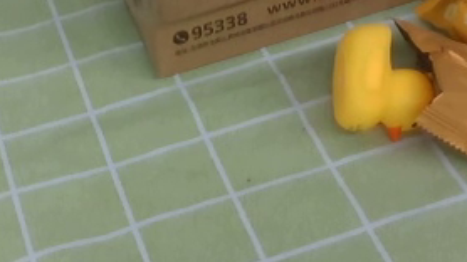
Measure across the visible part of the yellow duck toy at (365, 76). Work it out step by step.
Physical size: about 5.3 cm
Edge pixels: (340, 44), (408, 132)
Apparent size = sqrt((408 - 340)^2 + (132 - 44)^2) = 111 px
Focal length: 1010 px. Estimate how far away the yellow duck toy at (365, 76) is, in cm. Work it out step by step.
Depth = focal length * physical size / apparent size = 1010 * 5.3 / 111 = 48.2 cm
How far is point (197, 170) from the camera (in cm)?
48.3
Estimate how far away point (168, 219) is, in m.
0.465
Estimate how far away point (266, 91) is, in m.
0.514
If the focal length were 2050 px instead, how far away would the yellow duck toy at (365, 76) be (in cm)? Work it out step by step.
Depth = focal length * physical size / apparent size = 2050 * 5.3 / 111 = 97.9 cm
